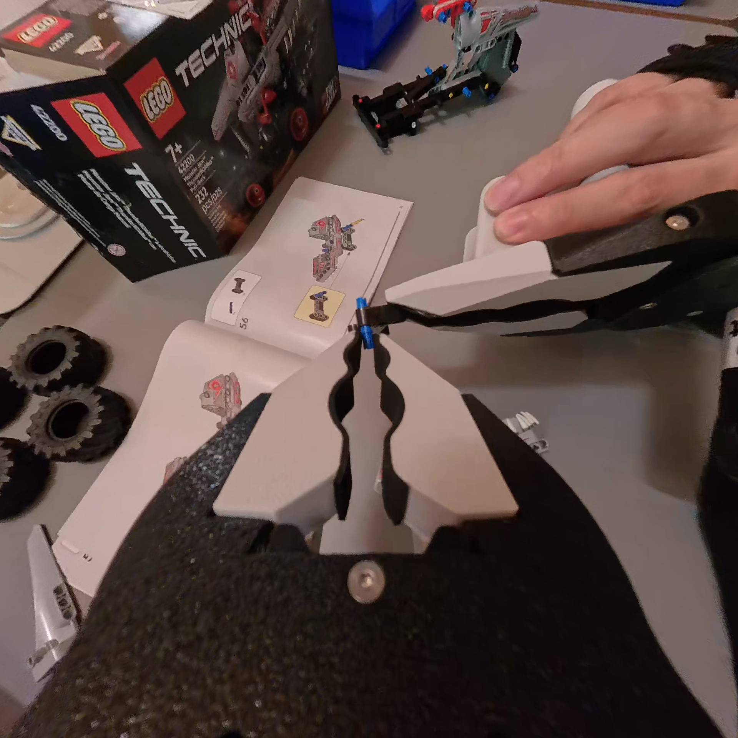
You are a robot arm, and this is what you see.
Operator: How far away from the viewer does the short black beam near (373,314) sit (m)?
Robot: 0.141m
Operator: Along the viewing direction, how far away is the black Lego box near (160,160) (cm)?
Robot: 21.1cm
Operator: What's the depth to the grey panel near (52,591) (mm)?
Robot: 197mm
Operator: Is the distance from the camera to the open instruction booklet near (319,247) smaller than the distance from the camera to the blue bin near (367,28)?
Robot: yes
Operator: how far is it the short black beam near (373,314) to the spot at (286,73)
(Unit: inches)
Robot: 11.6in
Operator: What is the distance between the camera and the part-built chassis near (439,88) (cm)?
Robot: 33.9cm
